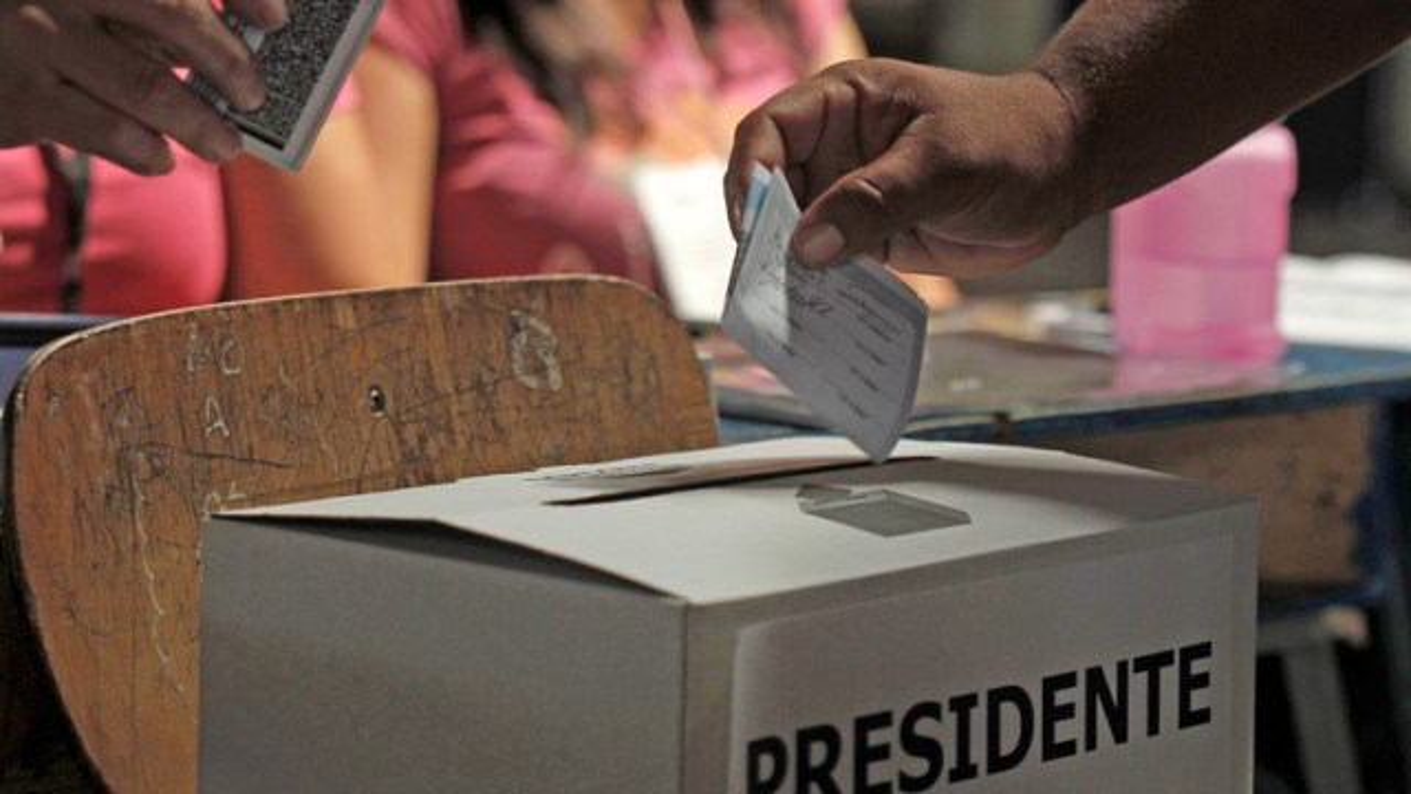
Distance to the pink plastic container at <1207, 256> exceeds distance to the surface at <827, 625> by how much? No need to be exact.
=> 1.0 m
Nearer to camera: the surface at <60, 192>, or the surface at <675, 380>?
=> The surface at <675, 380>
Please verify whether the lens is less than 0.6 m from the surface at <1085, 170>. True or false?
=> False
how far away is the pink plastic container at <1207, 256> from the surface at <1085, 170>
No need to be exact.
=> 0.8 m
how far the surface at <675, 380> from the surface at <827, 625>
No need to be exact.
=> 0.3 m
